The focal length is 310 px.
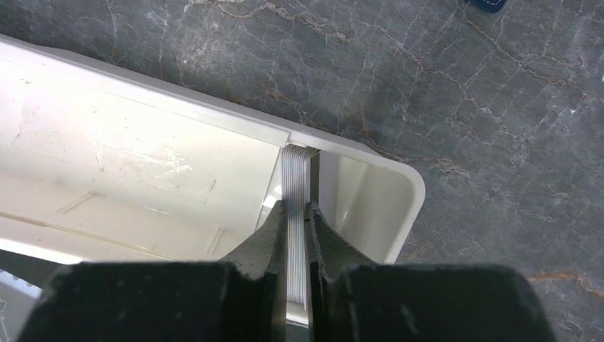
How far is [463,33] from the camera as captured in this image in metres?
0.177

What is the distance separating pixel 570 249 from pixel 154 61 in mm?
310

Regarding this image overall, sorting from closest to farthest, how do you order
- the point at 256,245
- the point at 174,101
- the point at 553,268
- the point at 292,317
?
the point at 256,245, the point at 174,101, the point at 292,317, the point at 553,268

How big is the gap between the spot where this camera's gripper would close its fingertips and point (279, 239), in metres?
0.053

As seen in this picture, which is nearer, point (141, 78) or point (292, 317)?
point (292, 317)

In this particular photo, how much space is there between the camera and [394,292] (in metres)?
0.033

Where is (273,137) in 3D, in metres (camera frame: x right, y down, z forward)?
(-0.011, -0.015, 0.130)

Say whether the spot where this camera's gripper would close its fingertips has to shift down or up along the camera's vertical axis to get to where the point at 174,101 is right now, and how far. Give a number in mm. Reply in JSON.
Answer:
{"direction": "up", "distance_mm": 45}

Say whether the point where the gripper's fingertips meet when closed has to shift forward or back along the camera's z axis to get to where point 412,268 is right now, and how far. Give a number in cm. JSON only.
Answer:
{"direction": "back", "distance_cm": 11.5}

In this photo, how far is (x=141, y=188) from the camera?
7.87 inches

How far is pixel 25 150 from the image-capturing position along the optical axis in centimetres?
19.2

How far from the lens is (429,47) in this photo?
17.9 cm

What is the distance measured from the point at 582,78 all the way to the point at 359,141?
0.457 ft

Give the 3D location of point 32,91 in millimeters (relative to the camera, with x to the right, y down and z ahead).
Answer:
(-159, -48, 181)

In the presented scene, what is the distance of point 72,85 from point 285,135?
0.470 feet

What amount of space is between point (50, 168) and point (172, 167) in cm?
7.9

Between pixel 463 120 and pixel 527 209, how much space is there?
0.083 metres

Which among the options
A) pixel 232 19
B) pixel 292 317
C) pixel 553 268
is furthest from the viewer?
pixel 553 268

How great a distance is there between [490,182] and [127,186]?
0.789 feet

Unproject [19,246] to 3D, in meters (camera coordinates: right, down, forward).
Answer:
(-0.134, 0.036, 0.146)

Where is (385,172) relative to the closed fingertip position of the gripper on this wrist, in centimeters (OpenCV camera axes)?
(5.0, -1.7, 2.4)

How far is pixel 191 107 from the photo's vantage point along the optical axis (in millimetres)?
125

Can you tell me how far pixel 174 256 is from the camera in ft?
0.564

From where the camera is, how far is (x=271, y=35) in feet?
0.578

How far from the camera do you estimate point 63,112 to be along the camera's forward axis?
7.27 inches

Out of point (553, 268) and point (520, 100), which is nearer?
point (520, 100)

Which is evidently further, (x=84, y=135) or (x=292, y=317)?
(x=84, y=135)
